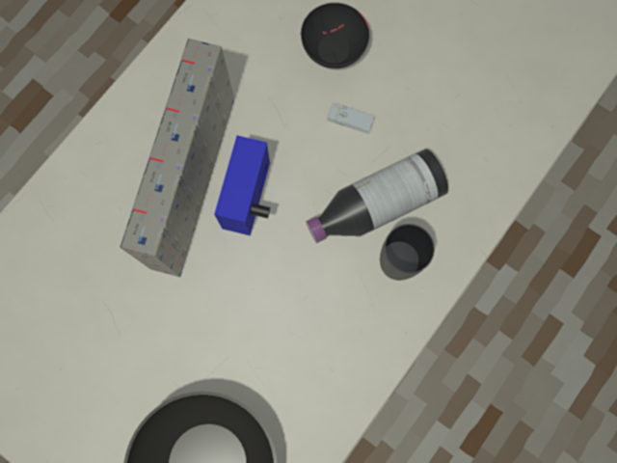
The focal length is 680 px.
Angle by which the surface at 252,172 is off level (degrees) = 1
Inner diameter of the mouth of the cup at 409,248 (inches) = 2.1
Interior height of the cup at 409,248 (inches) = 3.1
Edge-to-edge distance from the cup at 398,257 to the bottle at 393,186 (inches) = 0.7
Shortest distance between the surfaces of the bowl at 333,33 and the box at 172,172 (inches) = 4.0
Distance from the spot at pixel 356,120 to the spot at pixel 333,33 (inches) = 5.0
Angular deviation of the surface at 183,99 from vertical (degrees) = 90
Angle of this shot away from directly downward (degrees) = 12
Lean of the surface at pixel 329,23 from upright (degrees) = 37
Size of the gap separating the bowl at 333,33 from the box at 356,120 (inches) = 1.6
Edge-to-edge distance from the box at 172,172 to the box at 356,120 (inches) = 4.8
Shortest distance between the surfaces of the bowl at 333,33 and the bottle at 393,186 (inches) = 5.4
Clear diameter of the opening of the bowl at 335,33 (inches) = 3.3
